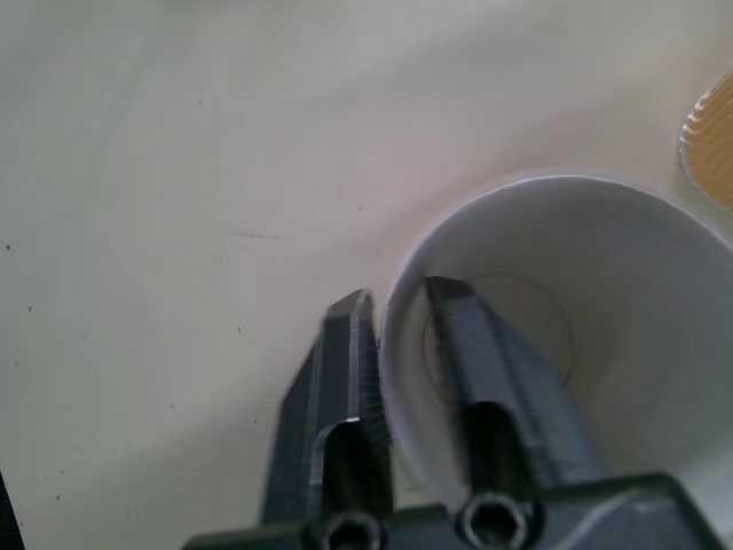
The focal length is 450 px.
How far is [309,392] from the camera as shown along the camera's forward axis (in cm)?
7.1

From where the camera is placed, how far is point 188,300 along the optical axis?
15.9 cm

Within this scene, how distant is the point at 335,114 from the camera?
170 mm

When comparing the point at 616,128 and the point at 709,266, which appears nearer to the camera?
the point at 709,266

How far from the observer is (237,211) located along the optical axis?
0.538 feet

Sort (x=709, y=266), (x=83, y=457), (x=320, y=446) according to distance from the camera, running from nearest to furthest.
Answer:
(x=320, y=446) < (x=709, y=266) < (x=83, y=457)

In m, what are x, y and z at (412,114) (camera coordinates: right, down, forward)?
(0.020, -0.060, 0.170)

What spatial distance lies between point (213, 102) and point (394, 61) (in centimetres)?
7.1

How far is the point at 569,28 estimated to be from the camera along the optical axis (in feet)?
0.573

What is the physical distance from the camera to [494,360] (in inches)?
2.70

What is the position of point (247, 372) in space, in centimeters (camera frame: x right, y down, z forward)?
(-3.9, 3.4, 15.5)

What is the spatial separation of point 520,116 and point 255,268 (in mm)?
113

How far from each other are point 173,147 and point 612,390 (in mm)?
166

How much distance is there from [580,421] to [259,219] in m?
0.128

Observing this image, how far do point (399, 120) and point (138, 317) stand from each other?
4.69 inches

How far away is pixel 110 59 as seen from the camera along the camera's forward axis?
6.94 inches

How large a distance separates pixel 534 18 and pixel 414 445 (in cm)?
17.0

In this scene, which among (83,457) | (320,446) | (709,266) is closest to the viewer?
(320,446)

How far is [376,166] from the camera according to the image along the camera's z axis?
0.166 m

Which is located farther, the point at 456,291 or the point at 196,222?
the point at 196,222

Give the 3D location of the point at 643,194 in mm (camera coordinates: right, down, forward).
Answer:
(52, -15, 83)

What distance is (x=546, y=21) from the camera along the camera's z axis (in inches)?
6.90

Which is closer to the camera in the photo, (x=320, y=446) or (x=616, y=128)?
(x=320, y=446)
